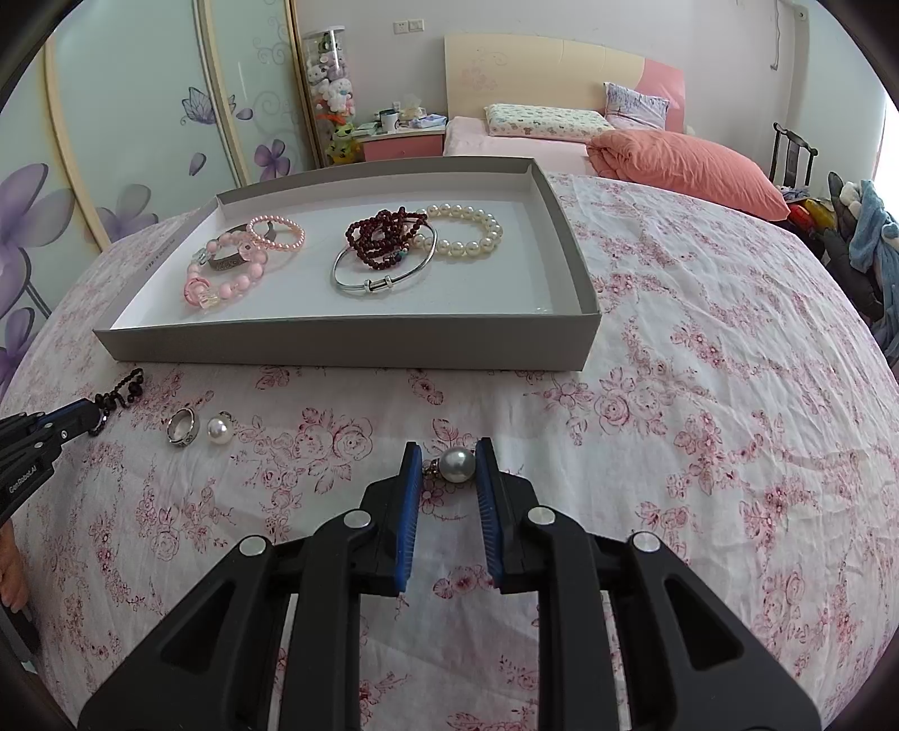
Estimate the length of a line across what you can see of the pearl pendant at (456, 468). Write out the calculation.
Actual span ≈ 1.3 cm
Endpoints: (456, 447), (456, 483)
Apparent span = 483 − 447 = 36 px
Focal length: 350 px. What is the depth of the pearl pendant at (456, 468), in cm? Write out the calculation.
Distance = focal length × actual span ÷ apparent span = 350 × 1.3 ÷ 36 = 12.6 cm
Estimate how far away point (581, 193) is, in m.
0.283
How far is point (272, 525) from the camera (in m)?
0.112
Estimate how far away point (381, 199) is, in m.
0.274
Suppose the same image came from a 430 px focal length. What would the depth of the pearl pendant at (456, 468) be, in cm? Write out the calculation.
Distance = focal length × actual span ÷ apparent span = 430 × 1.3 ÷ 36 = 15.5 cm
